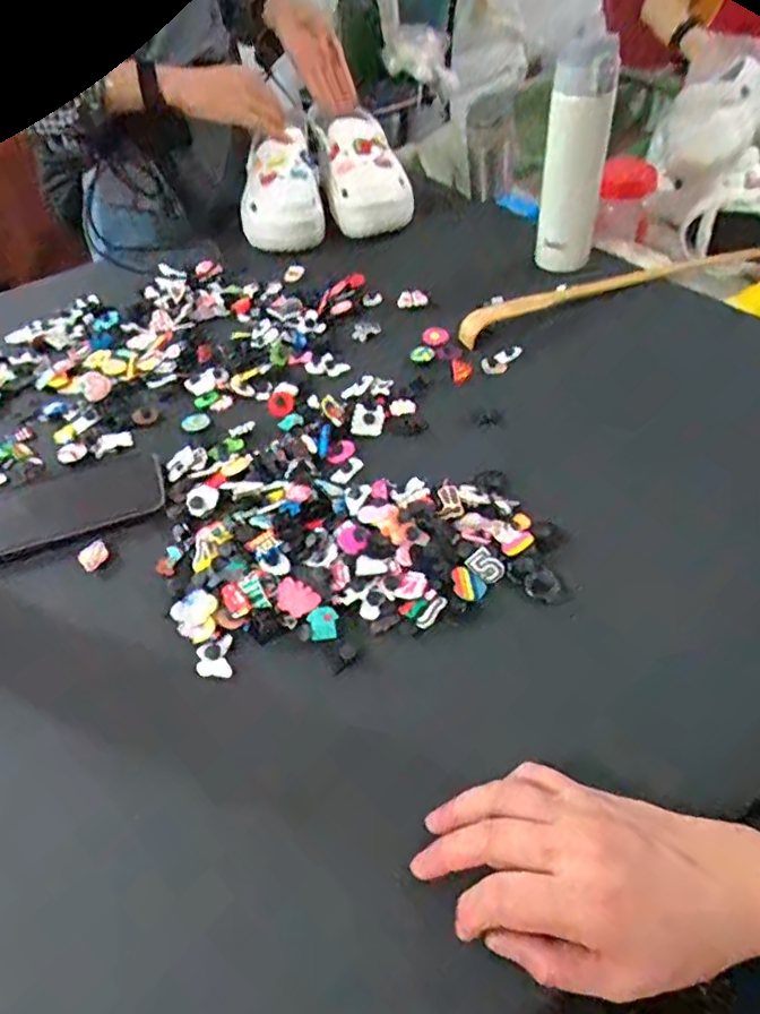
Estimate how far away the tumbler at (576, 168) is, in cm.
71.2
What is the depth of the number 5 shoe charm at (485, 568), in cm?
46.1
